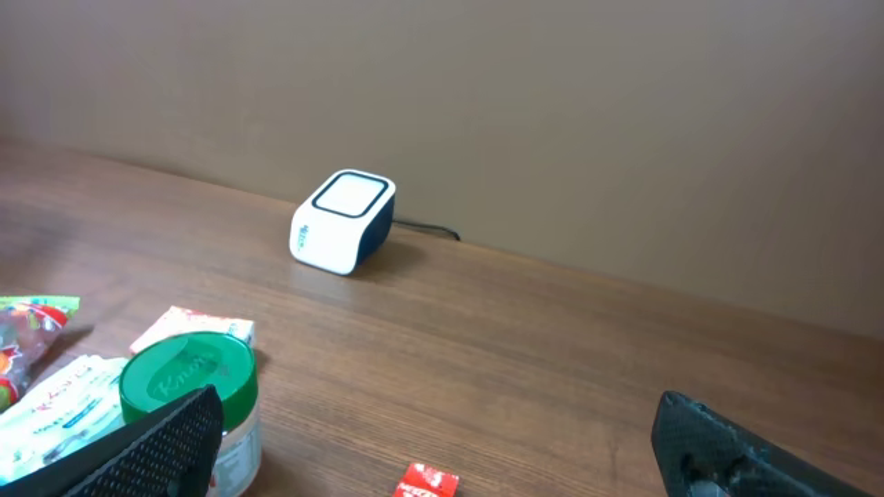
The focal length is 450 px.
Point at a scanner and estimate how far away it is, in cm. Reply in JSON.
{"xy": [343, 220], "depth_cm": 51.2}
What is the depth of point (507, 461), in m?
0.317
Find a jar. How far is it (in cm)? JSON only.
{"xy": [180, 362], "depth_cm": 24.4}
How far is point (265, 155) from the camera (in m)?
0.686
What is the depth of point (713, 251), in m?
0.573
